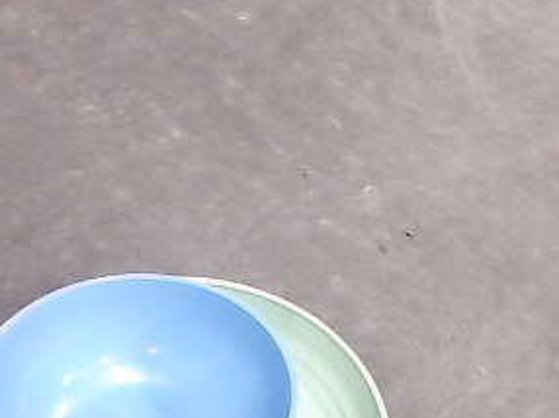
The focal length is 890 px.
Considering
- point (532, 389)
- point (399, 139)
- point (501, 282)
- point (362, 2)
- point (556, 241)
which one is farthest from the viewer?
point (362, 2)

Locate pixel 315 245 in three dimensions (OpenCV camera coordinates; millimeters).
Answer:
(22, 22, 552)

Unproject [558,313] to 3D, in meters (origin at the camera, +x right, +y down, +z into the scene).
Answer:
(0.172, 0.064, 0.531)

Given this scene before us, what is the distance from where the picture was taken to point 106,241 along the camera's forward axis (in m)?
0.535

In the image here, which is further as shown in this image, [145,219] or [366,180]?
[366,180]

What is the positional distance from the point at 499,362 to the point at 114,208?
24.7cm

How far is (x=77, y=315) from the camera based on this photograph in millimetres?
440

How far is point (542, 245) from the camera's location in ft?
1.894

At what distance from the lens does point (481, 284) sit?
0.542m

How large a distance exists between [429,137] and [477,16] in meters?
0.191

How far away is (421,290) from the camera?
1.748 ft

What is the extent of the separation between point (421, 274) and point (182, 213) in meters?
0.150

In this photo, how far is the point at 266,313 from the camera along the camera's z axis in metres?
0.498

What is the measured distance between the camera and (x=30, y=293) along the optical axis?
0.502 meters

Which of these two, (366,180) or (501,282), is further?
(366,180)

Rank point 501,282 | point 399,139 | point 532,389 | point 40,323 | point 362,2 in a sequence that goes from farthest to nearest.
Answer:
point 362,2 → point 399,139 → point 501,282 → point 532,389 → point 40,323

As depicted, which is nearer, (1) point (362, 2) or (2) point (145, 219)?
(2) point (145, 219)

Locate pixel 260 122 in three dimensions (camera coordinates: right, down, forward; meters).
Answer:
(-0.012, -0.060, 0.635)

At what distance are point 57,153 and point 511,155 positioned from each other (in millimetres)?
311

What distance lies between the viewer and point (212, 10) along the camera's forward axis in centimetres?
72.9

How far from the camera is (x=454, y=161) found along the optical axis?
632mm

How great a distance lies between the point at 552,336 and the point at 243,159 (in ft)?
0.767
